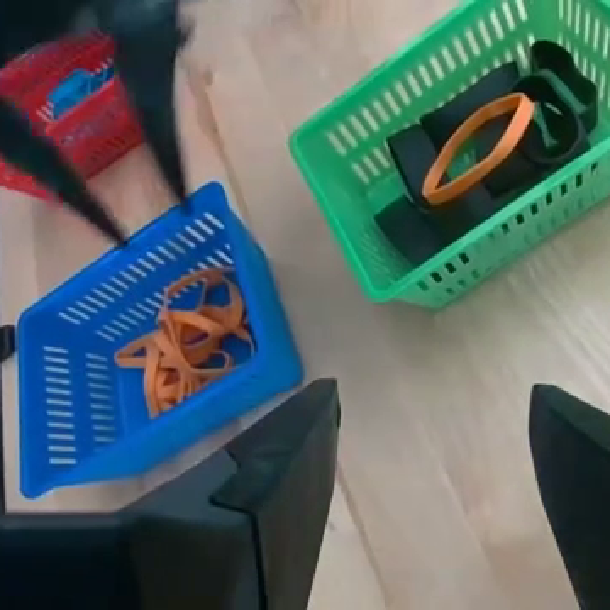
With respect to the fingertips, the blue basket located at x=116, y=302 shows up on the left side of the frame.
The blue basket located at x=116, y=302 reaches the red basket located at x=97, y=134 after moving, by the camera's directions, 5.1 cm to the left, 12.5 cm up and 7.4 cm forward.
